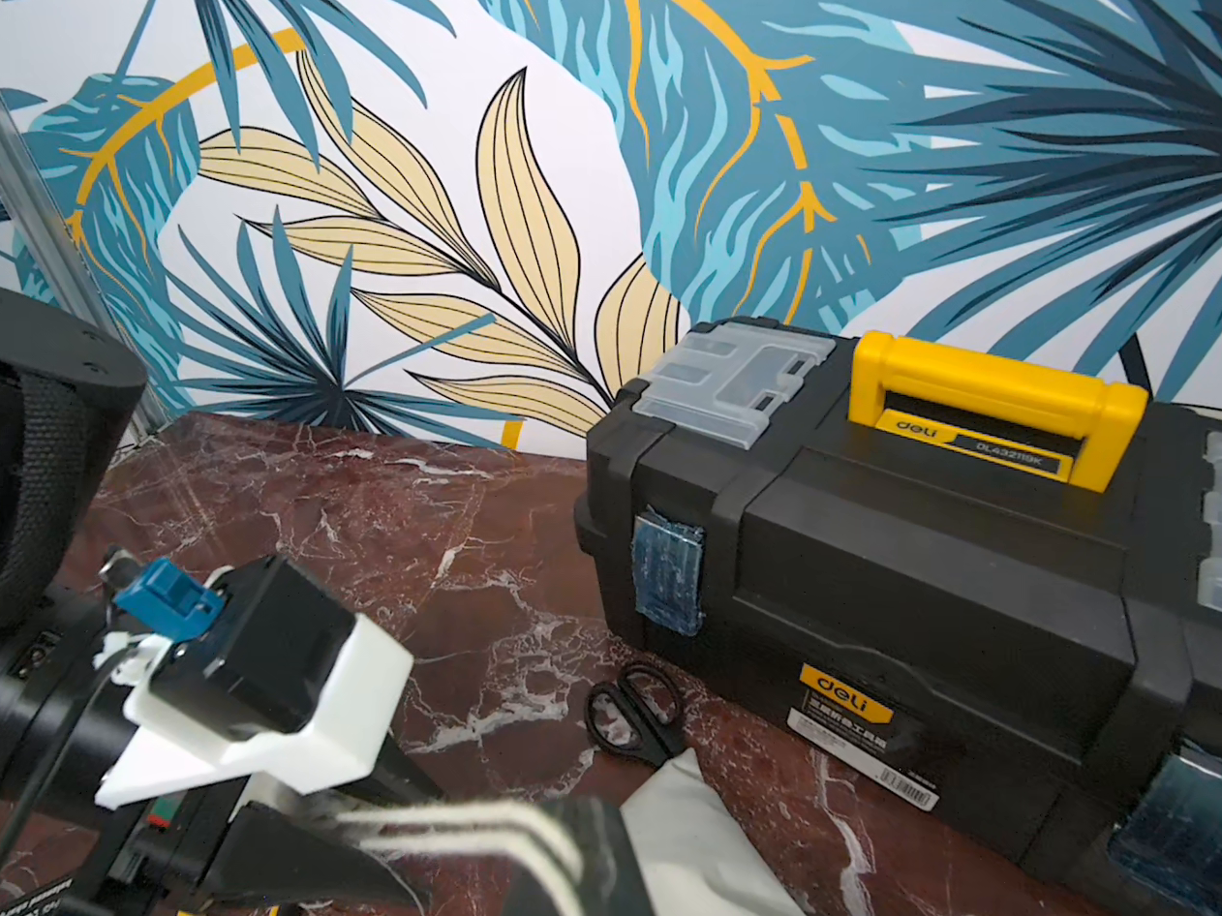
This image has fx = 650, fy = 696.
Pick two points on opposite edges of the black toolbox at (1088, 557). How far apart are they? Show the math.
Physical size ≈ 23.6 cm
Edge pixels: (1009, 858), (1134, 389)
Size in pixels = sqrt((1134 - 1009)^2 + (858 - 389)^2) = 485 px
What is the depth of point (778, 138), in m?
0.49
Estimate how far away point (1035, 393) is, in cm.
30.6
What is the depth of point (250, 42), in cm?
56.6
